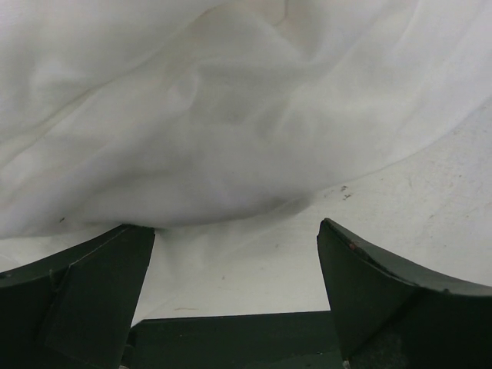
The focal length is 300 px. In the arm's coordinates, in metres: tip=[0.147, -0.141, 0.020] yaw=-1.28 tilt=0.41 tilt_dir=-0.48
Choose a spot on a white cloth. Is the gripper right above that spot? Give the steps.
White cloth: at (171, 113)
Where the gripper would land: (231, 214)
Gap right in the image ≈ -0.022 m
Gap up in the image ≈ 0.055 m
Image right, in the arm's axes = (cos(yaw), sin(yaw)) = (cos(-1.28), sin(-1.28)) = (0.287, -0.958)
Image up, in the arm's axes = (-sin(yaw), cos(yaw)) = (0.958, 0.287)
Move = gap right × image right + gap up × image up = -0.022 × (0.287, -0.958) + 0.055 × (0.958, 0.287) = (0.046, 0.037) m
New position = tip + move = (0.147, -0.141) + (0.046, 0.037) = (0.193, -0.104) m
Distance to move = √(0.046² + 0.037²) = 0.059 m
Lined up (within 0.02 m)? 0.059 ≥ 0.02, so no
